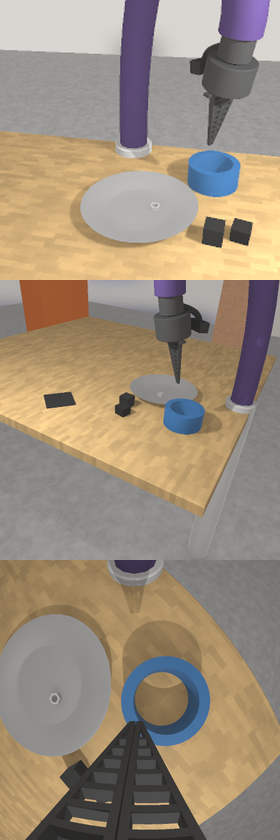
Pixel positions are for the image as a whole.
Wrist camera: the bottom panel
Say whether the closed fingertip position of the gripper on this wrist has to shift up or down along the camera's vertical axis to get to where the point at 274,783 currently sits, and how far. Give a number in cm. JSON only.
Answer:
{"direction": "down", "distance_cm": 72.4}

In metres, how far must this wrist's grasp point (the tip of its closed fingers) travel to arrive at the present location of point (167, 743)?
0.076

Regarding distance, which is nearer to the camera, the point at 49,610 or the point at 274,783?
the point at 49,610

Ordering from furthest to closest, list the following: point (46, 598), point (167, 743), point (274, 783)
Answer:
point (274, 783) > point (46, 598) > point (167, 743)

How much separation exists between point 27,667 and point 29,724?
3.57 inches

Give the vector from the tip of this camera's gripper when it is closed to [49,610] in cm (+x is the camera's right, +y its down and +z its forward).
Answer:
(-14.8, -16.6, 9.5)

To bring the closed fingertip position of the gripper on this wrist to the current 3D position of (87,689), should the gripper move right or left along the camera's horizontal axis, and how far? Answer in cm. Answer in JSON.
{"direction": "left", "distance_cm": 7.0}

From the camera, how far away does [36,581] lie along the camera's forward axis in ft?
0.727

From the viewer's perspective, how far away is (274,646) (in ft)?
3.114

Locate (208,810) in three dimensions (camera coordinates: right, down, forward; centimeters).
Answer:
(12.5, 20.6, 25.0)

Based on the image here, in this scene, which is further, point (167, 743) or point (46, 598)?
point (46, 598)

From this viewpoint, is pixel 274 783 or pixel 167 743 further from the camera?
pixel 274 783

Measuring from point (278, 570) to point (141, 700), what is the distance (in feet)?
6.312

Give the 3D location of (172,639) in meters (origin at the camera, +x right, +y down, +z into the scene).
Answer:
(0.047, -0.087, 0.230)

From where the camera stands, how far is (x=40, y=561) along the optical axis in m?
0.218

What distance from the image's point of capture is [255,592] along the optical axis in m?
0.918

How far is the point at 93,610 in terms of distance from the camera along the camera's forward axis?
0.744 feet

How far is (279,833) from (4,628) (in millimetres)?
2751

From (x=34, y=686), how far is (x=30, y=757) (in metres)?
0.127

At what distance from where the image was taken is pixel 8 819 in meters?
0.259

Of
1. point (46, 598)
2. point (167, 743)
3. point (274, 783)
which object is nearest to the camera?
point (167, 743)

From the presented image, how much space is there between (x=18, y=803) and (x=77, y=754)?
0.708 ft

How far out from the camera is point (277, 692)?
97.4 centimetres

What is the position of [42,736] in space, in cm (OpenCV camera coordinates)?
(-15.2, 5.7, 23.0)

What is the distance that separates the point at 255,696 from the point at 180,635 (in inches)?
6.25

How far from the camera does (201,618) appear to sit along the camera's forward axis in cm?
22.7

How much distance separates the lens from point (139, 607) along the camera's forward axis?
8.91 inches
